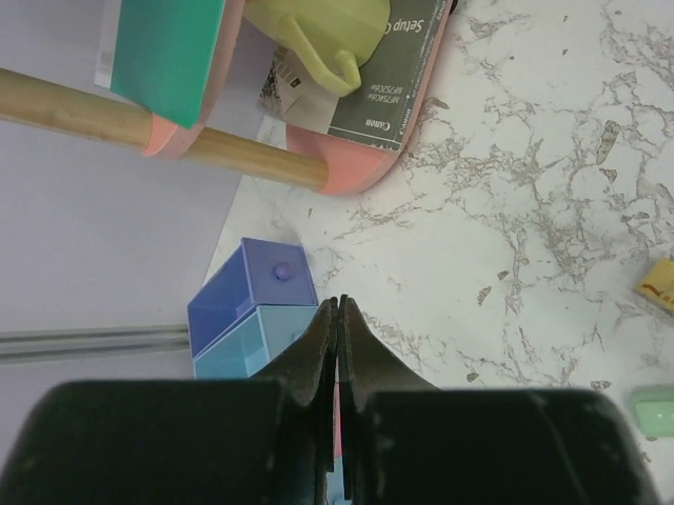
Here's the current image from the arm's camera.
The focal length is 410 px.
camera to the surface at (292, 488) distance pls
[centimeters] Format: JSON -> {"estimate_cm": 4.8}
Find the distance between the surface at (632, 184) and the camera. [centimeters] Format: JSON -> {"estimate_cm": 24.0}
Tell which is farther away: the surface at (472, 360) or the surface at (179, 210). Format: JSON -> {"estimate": "surface at (179, 210)"}
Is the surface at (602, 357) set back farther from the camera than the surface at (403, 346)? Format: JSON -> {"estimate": false}
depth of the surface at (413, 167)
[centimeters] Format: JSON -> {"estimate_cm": 36.2}
